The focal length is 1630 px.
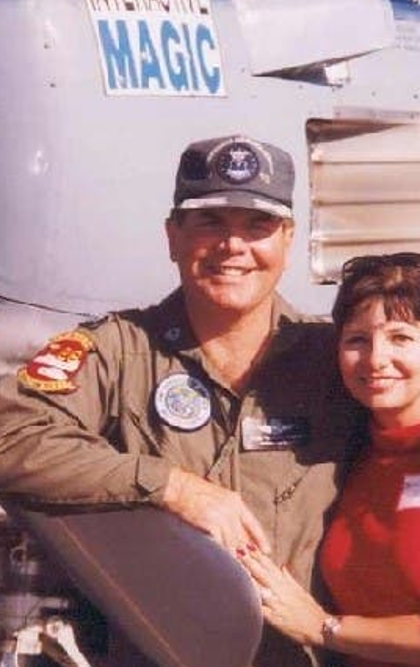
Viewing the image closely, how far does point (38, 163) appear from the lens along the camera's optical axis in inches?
129

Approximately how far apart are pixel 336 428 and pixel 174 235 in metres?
0.47

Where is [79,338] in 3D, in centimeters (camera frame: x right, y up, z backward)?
(-24, -1, -298)

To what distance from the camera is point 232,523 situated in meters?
2.81

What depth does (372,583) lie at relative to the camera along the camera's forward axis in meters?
2.80

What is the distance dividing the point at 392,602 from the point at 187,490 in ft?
1.32

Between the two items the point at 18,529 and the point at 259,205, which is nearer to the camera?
the point at 259,205

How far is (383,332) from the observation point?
2841mm

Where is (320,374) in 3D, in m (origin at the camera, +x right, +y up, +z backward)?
(0.21, -0.08, -3.03)

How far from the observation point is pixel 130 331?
3048mm

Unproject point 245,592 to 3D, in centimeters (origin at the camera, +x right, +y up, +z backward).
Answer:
(6, -45, -279)

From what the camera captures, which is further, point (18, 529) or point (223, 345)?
point (18, 529)

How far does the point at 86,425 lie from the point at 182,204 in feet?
1.47

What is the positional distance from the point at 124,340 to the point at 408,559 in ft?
2.22

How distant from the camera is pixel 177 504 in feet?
9.27

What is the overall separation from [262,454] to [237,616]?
0.30 m

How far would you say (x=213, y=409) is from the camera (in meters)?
2.97

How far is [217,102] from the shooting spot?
11.1 feet

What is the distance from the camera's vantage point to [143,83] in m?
3.32

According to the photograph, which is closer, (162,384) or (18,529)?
(162,384)

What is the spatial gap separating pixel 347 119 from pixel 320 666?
127 centimetres
